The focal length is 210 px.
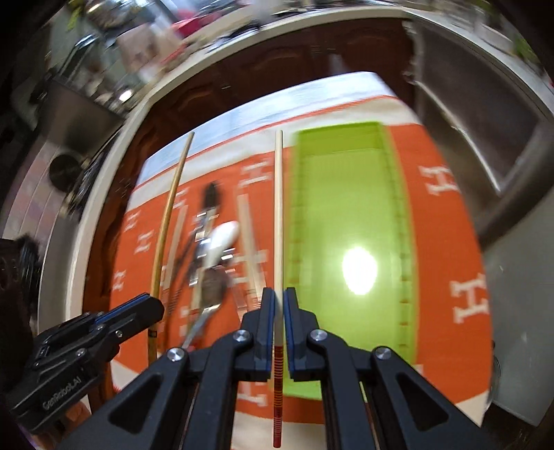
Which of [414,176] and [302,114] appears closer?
[414,176]

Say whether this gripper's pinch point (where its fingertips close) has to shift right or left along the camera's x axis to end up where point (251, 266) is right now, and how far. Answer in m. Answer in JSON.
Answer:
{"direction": "left", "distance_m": 0.032}

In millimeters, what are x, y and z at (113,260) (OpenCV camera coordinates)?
(-479, 63, 479)

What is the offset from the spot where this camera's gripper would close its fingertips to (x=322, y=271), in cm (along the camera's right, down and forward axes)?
(4.6, -0.1, 9.0)

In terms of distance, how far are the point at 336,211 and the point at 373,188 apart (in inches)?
2.19

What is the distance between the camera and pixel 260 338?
7.6cm

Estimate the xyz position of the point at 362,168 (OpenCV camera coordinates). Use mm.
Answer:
(108, -90, 244)

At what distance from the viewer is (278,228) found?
0.129 metres

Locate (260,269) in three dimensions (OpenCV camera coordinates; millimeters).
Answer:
(-20, 36, 249)

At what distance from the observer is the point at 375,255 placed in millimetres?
203

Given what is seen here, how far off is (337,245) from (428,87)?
2.575 ft

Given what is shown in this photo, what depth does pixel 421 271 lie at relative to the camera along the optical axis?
0.589ft

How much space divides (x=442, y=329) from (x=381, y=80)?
88.5 centimetres

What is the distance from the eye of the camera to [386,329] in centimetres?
17.2

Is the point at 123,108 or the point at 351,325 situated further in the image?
the point at 123,108

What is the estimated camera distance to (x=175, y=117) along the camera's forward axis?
730 millimetres

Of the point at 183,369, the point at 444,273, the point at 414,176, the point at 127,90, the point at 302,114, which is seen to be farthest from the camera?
the point at 127,90

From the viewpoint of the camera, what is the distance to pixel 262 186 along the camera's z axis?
0.296 metres

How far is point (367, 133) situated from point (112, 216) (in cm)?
66.5

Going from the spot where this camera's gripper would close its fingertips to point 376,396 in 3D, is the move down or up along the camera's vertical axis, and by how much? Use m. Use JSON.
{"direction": "down", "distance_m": 0.018}

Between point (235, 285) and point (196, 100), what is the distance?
79.0 cm

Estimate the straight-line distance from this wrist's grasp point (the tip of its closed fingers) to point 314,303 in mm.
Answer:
94

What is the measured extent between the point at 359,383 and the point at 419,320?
16.5 centimetres

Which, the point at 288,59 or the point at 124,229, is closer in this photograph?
the point at 124,229

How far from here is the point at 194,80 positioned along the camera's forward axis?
1.932 feet

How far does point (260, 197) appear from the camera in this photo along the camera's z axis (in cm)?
29.0

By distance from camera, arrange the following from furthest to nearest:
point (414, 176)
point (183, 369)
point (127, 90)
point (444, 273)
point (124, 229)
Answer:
point (127, 90) > point (124, 229) > point (414, 176) > point (444, 273) > point (183, 369)
